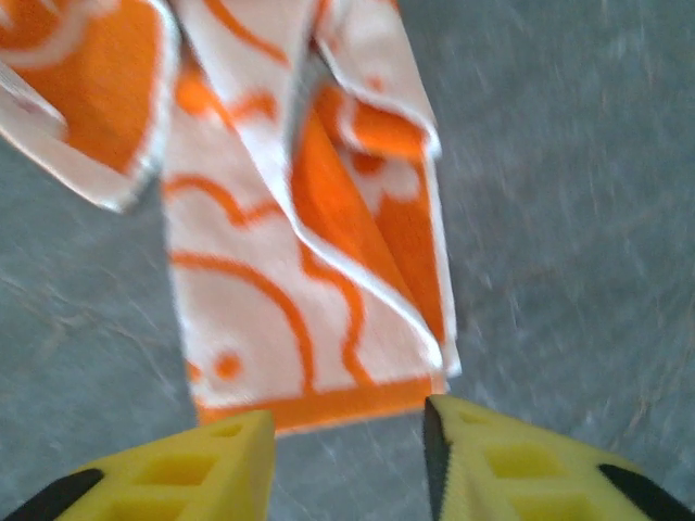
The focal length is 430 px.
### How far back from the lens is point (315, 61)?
~0.186 metres

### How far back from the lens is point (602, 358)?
~0.223 metres

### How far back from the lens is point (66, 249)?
~0.183 metres

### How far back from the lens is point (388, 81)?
~0.185 metres

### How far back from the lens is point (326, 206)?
~0.176 metres

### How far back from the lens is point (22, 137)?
~0.180 metres

